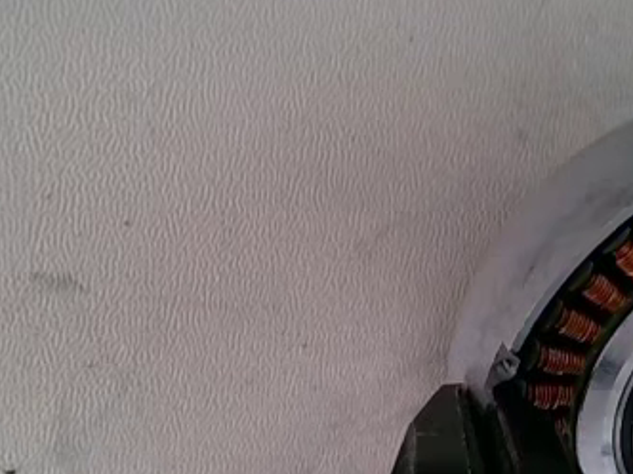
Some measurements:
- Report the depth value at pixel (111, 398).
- roughly 13.4 centimetres
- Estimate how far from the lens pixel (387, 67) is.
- roughly 13.2 centimetres
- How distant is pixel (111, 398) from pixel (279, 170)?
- roughly 4.9 centimetres
